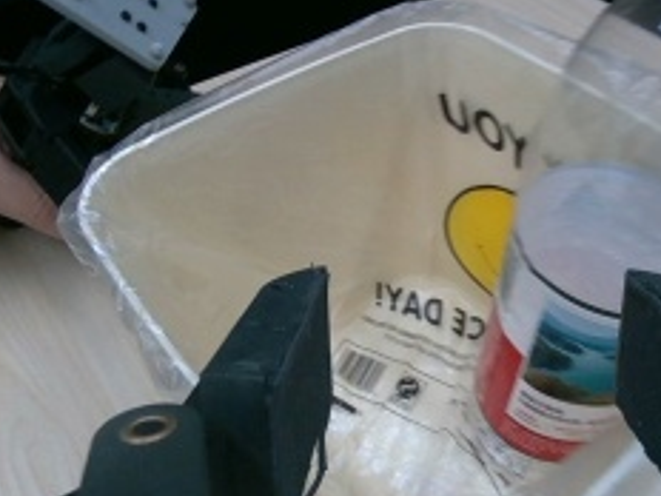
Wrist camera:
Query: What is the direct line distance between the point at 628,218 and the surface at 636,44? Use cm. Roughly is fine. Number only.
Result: 4
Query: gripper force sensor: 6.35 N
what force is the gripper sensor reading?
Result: the gripper force sensor reads 6.35 N.
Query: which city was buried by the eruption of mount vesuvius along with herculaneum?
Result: pompeii was buried by the eruption in 79 ad.
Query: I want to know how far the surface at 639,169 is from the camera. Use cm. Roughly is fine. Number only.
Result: 14
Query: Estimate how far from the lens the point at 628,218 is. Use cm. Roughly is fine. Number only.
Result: 14
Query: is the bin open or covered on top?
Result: open on top
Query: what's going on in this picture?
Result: a black gripper is holding a clear plastic container with a red label over a bin lined with a printed plastic bag.
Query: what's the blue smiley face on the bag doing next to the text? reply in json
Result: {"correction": "the smiley face is yellow, not blue", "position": "between the lines of printed text"}
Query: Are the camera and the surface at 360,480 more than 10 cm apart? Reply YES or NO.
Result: YES
